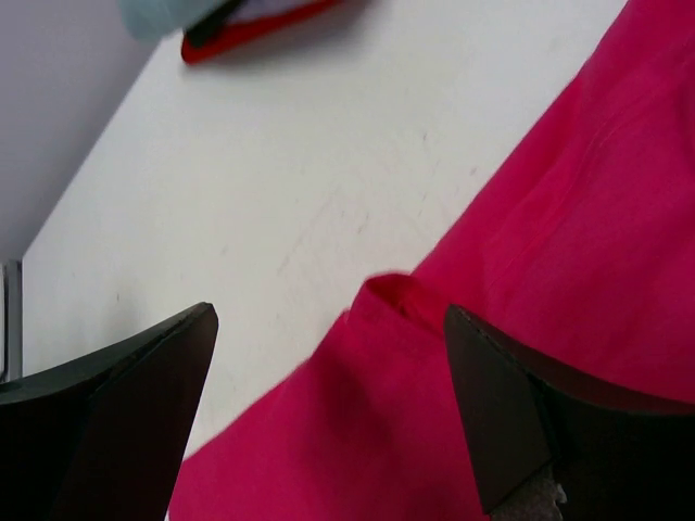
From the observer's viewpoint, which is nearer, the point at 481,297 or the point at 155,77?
the point at 481,297

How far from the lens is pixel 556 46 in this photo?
0.187 meters

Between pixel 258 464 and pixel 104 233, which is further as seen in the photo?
pixel 104 233

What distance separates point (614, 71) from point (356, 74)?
0.146m

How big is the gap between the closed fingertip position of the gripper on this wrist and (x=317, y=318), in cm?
8.6

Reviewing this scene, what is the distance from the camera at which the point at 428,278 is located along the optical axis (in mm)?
191

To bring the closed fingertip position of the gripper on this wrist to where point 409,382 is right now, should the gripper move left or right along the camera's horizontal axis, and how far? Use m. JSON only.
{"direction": "right", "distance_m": 0.033}

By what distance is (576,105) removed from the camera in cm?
17.3

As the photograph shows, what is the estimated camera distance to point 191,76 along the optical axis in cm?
40.4

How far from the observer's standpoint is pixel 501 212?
0.179 metres

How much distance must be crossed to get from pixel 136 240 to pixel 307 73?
0.732ft

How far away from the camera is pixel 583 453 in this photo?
0.210 feet

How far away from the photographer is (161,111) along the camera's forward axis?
1.399ft

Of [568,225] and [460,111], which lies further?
[460,111]

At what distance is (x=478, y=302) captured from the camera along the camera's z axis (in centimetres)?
17.5

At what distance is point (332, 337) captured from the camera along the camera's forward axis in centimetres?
20.6

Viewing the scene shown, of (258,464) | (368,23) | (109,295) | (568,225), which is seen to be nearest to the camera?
(568,225)

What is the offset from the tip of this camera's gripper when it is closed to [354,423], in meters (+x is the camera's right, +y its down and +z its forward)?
(0.009, 0.053, 0.039)

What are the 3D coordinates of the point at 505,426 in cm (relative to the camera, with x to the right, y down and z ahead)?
(3.5, 3.6, 9.5)

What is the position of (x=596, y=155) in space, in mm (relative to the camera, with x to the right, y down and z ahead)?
(94, -42, 158)

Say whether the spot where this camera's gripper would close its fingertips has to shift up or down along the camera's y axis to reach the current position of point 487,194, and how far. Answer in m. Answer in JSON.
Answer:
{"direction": "up", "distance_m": 0.048}

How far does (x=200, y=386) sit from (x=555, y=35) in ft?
0.677

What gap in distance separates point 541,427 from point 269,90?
30.3 centimetres

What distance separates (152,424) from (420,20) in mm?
243

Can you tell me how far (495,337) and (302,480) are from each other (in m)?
0.132

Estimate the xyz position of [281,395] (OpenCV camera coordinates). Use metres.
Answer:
(-0.034, 0.066, 0.219)

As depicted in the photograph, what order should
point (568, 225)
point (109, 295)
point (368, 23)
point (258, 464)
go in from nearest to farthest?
1. point (568, 225)
2. point (258, 464)
3. point (368, 23)
4. point (109, 295)
